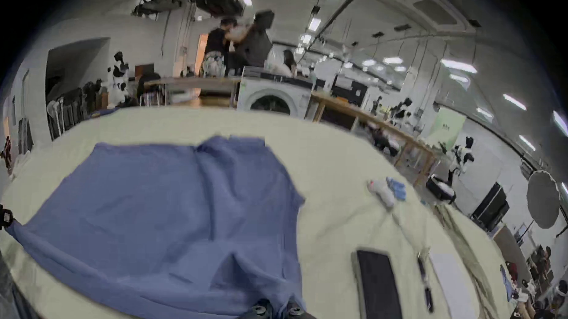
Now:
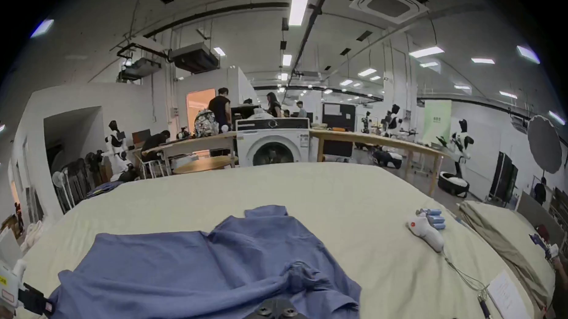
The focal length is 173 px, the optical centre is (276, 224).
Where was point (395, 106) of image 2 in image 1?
[408, 100]
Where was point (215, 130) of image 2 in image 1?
[221, 73]
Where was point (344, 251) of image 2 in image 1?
[301, 179]
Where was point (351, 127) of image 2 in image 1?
[357, 104]
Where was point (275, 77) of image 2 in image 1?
[297, 36]
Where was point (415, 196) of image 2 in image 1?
[388, 170]
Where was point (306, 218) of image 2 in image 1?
[279, 152]
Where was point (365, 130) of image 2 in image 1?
[373, 112]
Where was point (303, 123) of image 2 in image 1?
[307, 85]
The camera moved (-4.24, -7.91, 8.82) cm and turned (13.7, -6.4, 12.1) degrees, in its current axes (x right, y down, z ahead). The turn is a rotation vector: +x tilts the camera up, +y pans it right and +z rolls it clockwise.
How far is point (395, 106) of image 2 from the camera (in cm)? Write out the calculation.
In image 1: (408, 100)
Lens distortion: too large to triangulate
Depth by eye: about 271.9 cm
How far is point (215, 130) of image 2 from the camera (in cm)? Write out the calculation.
In image 1: (221, 73)
Lens distortion: too large to triangulate
Depth by eye: about 142.0 cm
